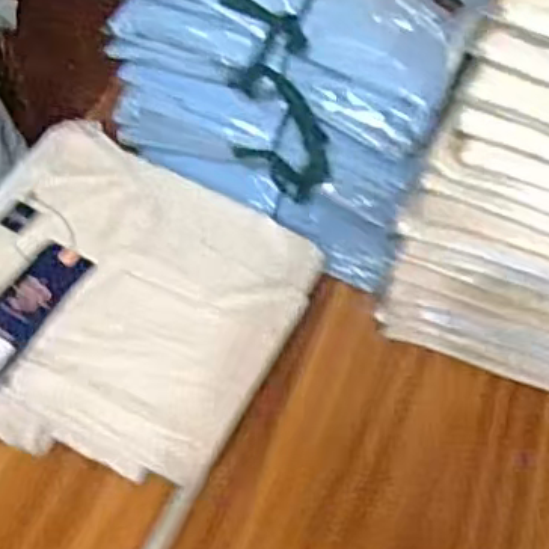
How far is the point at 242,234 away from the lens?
2.171ft

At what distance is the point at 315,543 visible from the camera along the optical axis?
2.039 feet

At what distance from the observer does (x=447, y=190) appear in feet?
1.899

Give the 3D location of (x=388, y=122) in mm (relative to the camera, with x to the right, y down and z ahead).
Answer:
(82, -109, 602)

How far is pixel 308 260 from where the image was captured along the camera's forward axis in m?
0.681

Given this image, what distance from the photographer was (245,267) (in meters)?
0.647

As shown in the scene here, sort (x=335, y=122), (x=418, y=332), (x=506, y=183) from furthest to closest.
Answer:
(x=418, y=332) > (x=335, y=122) > (x=506, y=183)

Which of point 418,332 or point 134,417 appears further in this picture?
point 418,332

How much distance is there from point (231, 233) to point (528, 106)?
0.834 ft

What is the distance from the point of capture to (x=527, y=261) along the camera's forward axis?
0.597 m

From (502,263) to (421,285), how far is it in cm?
7.5

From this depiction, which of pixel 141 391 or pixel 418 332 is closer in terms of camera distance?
pixel 141 391

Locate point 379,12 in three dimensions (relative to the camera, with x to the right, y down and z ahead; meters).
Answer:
(0.075, -0.188, 0.600)

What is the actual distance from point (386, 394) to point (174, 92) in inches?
11.53

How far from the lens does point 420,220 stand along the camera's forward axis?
606 mm

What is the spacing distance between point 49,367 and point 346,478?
23.3 cm

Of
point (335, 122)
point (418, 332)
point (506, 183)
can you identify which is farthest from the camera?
point (418, 332)

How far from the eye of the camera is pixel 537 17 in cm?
45.8

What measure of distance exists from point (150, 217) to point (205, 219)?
0.144 ft

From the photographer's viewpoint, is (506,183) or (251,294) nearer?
(506,183)

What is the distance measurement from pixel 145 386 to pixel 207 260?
4.40 inches

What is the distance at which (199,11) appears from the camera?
0.606 meters

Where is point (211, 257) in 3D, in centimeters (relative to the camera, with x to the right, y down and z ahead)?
(-4.7, -1.3, 64.3)
